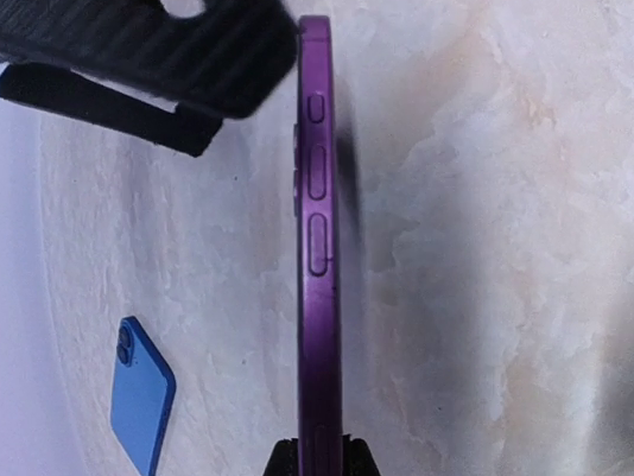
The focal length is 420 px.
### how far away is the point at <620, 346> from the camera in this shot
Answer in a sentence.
It's roughly 3.8 inches from the lens.

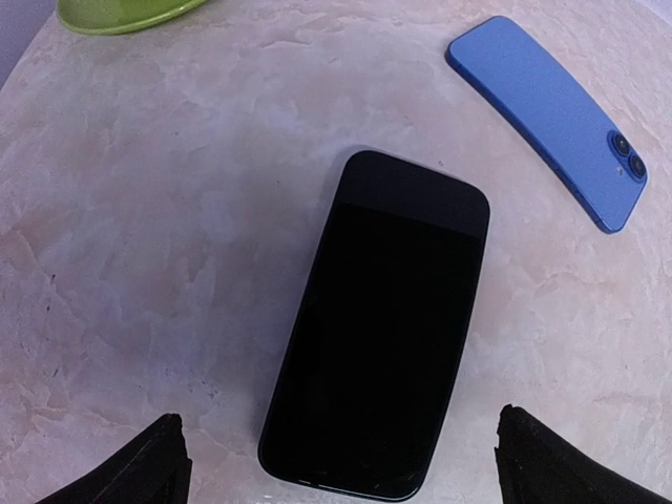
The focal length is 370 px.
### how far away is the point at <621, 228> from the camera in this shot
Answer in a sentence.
It's roughly 6.7 inches from the lens.

